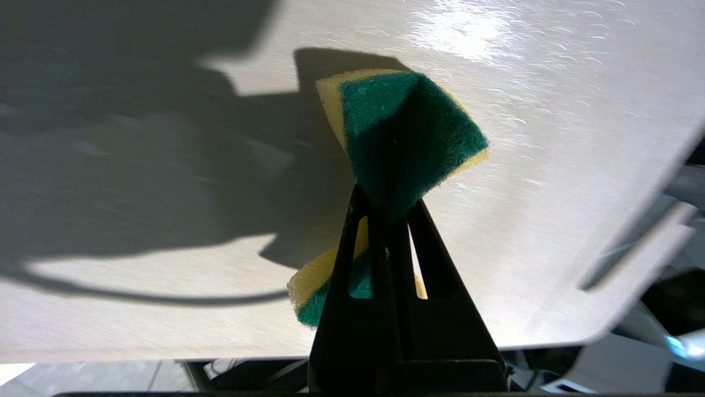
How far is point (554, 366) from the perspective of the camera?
0.453 meters

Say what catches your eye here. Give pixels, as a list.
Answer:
- sponge (402,143)
